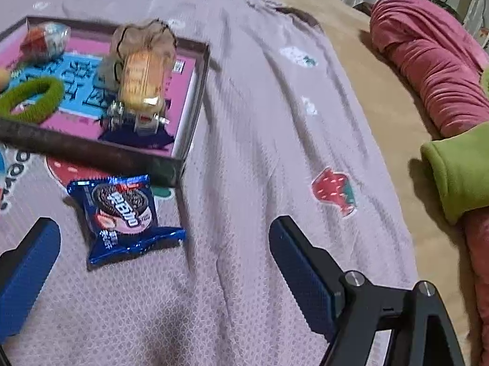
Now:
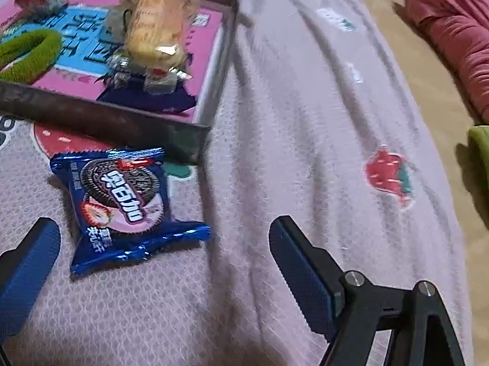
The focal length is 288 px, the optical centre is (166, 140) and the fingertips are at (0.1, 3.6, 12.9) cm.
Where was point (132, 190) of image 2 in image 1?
[130, 205]
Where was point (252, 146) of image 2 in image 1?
[217, 172]
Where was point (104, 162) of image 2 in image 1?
[107, 186]
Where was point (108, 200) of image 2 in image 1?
[113, 212]
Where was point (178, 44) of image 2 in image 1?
[160, 94]
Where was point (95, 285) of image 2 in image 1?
[105, 273]
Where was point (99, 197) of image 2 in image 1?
[107, 210]
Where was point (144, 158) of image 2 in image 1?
[136, 183]
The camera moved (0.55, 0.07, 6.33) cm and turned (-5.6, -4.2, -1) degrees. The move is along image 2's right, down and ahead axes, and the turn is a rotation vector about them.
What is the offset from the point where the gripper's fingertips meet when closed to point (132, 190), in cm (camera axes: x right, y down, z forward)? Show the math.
In image 1: (130, 205)
Lens distortion: too large to triangulate
Depth by eye ≈ 14.7 cm
Right of the camera = (x - centre x) · depth / focal length = (132 - 166) · 14.7 / 288 = -1.7 cm
Down from the camera = (y - centre y) · depth / focal length = (190 - 140) · 14.7 / 288 = 2.6 cm
Offset = (right, down, depth) - fingertips = (-1.7, 2.6, 14.7) - (0.1, 3.6, 12.9) = (-1.8, -1.0, 1.8) cm
Between the fingers? no
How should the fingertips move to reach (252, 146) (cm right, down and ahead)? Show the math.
In image 1: (217, 172)
Lens distortion: too large to triangulate
Depth by eye ≈ 19.4 cm
Right of the camera ≈ 6.0 cm
Down from the camera ≈ 0.4 cm
Offset = (right, down, depth) - fingertips = (6.0, 0.4, 19.4) - (0.1, 3.6, 12.9) = (5.9, -3.2, 6.5) cm
Between the fingers? no
